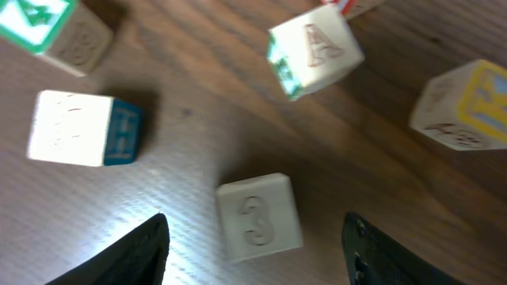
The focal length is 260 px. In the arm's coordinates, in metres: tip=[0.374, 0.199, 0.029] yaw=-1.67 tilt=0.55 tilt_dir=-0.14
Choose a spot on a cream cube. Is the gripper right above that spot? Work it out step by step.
Cream cube: at (460, 112)
Spot straight below the gripper: (250, 230)
Error right in the picture ≈ 0.089 m
Error up in the picture ≈ 0.049 m
Picture right, in the arm's axes = (cos(yaw), sin(yaw)) = (cos(-1.67), sin(-1.67)) = (-0.099, -0.995)
Picture up, in the arm's axes = (-sin(yaw), cos(yaw)) = (0.995, -0.099)
Move = error right × picture right + error up × picture up = 0.089 × (-0.099, -0.995) + 0.049 × (0.995, -0.099) = (0.040, -0.093) m
New position = tip + move = (0.374, 0.199) + (0.040, -0.093) = (0.414, 0.106) m
Distance to move = √(0.040² + (-0.093)²) = 0.101 m
Lined up (within 0.02 m)? 0.101 ≥ 0.02, so no
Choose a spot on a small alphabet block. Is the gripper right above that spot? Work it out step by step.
Small alphabet block: at (85, 125)
Spot straight below the gripper: (250, 230)
Error right in the picture ≈ -0.070 m
Error up in the picture ≈ 0.042 m
Picture right, in the arm's axes = (cos(yaw), sin(yaw)) = (cos(-1.67), sin(-1.67)) = (-0.099, -0.995)
Picture up, in the arm's axes = (-sin(yaw), cos(yaw)) = (0.995, -0.099)
Move = error right × picture right + error up × picture up = -0.070 × (-0.099, -0.995) + 0.042 × (0.995, -0.099) = (0.049, 0.065) m
New position = tip + move = (0.374, 0.199) + (0.049, 0.065) = (0.423, 0.264) m
Distance to move = √(0.049² + 0.065²) = 0.081 m
Lined up (within 0.02 m)? 0.081 ≥ 0.02, so no
